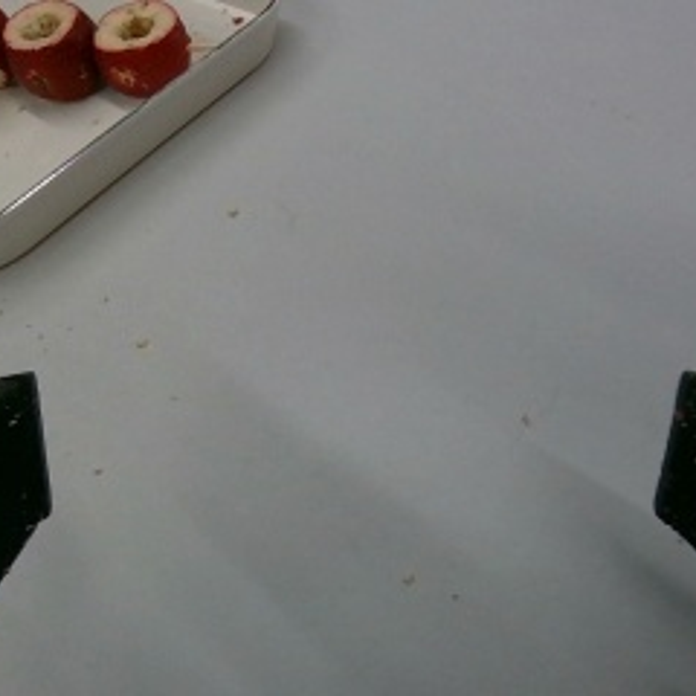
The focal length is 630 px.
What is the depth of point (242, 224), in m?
0.166
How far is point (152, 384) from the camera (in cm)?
14.3
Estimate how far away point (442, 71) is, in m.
0.185
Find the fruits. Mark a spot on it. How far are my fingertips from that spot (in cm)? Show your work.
Where the fingertips would meet: pixel (341, 384), depth ≈ 11.2 cm
Fruits: pixel (44, 44), depth ≈ 18.9 cm
Ahead = object depth - fingertip depth = 18.9 - 11.2 = 7.7 cm
Right of the fingertips ≈ -8.3 cm
Down from the fingertips ≈ -9.8 cm
Total distance = √(ahead² + right² + down²) = √(7.7² + (-8.3)² + (-9.8)²) = 15.0 cm
